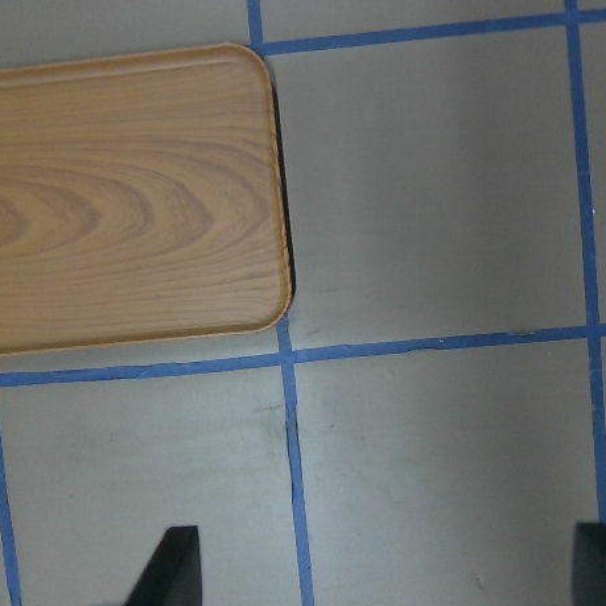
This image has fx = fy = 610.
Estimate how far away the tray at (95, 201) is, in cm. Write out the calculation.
Physical span ≈ 22.2 cm
Edge pixels: (78, 62), (104, 343)
Span in the image = √((104 − 78)² + (343 − 62)²) = 282 px
Depth = focal length × physical span ÷ span in the image = 610 × 22.2 ÷ 282 = 48.0 cm
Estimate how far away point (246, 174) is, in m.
0.479
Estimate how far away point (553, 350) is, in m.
0.482
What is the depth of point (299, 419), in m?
0.491
